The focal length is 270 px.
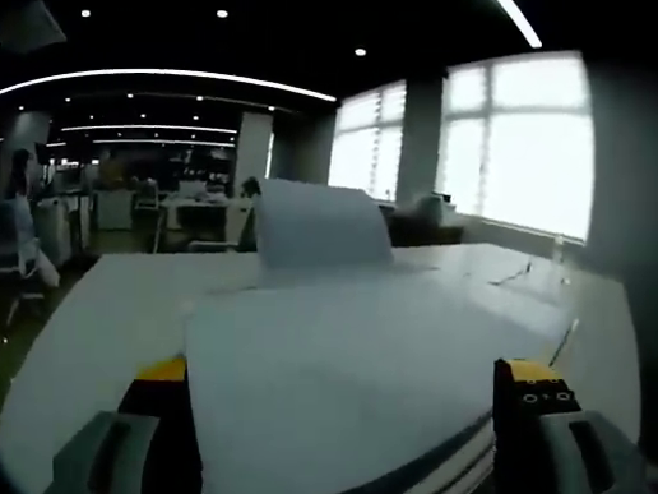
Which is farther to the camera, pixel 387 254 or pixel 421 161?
pixel 421 161

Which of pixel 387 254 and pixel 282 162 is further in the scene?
pixel 282 162

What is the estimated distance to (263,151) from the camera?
5.297m

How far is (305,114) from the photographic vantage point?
212.52 inches

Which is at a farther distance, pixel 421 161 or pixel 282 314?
pixel 421 161

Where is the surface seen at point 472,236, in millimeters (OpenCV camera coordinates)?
(1449, -95, 2449)

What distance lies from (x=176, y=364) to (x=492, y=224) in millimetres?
2717

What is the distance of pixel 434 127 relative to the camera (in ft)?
9.116

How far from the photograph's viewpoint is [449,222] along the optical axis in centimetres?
239.1

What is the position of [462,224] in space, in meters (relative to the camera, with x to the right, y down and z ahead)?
(1.374, -0.230, 2.534)

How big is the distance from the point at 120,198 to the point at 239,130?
286.8cm

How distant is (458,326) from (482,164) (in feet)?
8.727

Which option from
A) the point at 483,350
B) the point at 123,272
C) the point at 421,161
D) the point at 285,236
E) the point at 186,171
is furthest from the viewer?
the point at 186,171

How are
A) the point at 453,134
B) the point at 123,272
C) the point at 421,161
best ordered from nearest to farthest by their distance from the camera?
1. the point at 123,272
2. the point at 453,134
3. the point at 421,161

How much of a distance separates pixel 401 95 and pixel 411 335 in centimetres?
381.5

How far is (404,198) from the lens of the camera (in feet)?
10.653

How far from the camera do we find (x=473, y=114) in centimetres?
230.4

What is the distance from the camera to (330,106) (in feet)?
15.364

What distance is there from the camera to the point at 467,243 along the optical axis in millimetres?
2502

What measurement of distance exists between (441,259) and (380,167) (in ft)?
8.977

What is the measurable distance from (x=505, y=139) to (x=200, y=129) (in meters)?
5.514

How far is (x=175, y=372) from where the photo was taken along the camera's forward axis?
0.085m

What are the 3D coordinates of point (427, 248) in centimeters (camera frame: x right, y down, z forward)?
(55.7, 1.0, 144.9)
